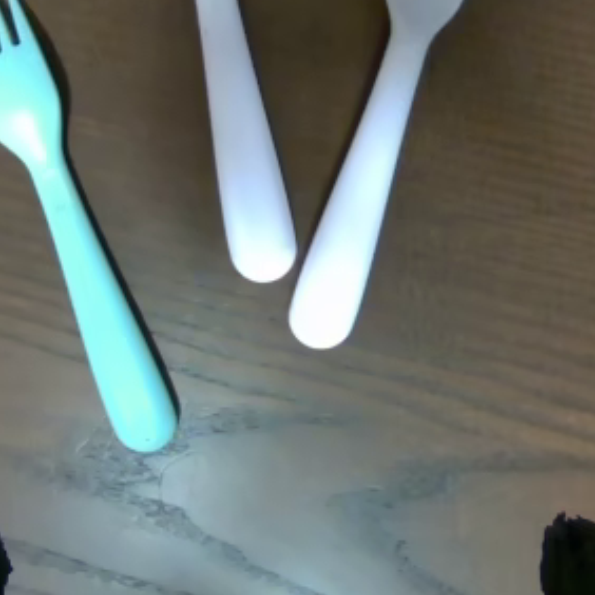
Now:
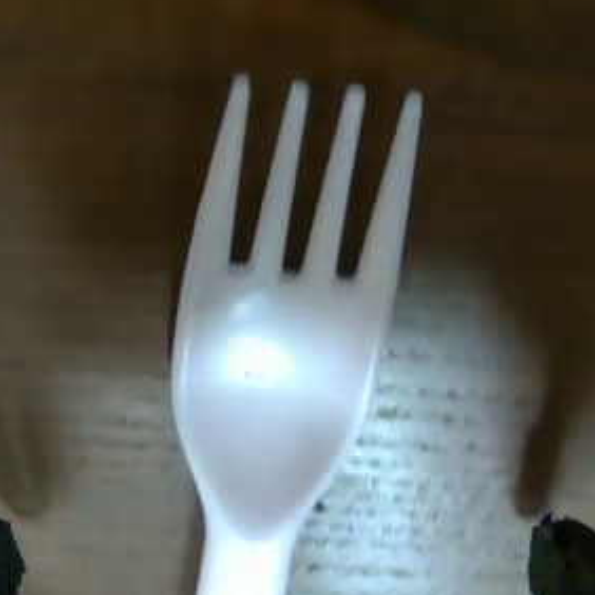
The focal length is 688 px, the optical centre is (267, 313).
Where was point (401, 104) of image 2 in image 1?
out of view
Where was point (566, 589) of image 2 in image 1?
on the gripper
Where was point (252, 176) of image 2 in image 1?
out of view
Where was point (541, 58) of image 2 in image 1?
out of view
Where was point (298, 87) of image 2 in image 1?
out of view
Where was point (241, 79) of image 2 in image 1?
out of view
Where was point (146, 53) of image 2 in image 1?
out of view
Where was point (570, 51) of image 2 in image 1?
out of view
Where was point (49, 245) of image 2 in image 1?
out of view
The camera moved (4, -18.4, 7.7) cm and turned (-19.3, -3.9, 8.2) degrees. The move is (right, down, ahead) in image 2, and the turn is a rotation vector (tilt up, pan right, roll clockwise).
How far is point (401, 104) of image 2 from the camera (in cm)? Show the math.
Match in image 1: out of view, so can't triangulate
Depth by eye ≈ 7.5 cm
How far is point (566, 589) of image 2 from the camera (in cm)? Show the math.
Match in image 1: it moves with the camera, so can't triangulate
Depth by eye ≈ 8.4 cm
